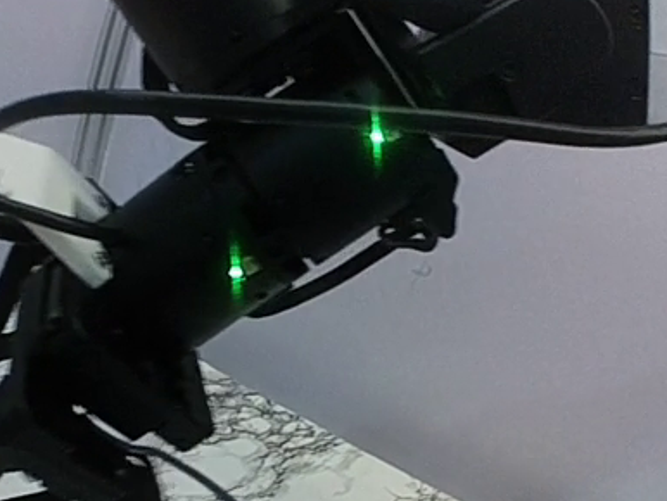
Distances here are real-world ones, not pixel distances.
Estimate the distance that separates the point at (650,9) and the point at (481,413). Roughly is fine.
48 cm
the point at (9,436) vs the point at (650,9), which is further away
The point at (650,9)
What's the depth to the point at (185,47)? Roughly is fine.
16 cm
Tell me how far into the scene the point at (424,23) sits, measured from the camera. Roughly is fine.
15 cm
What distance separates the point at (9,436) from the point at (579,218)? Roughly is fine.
49 cm
